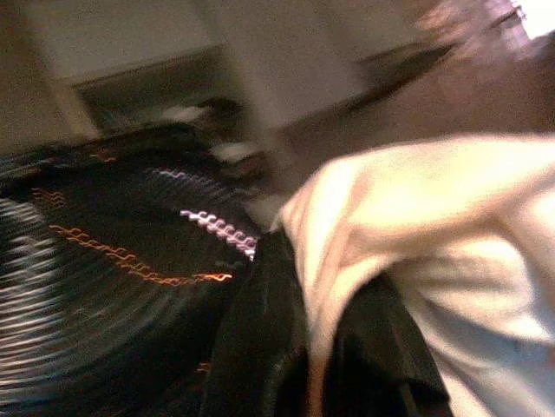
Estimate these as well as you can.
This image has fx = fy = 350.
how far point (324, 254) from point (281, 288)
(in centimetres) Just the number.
1.0

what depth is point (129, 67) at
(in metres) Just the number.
0.829

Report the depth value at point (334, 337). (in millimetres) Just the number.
62

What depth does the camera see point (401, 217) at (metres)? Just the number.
0.064

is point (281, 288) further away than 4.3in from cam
No.

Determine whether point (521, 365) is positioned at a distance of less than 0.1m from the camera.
Yes.

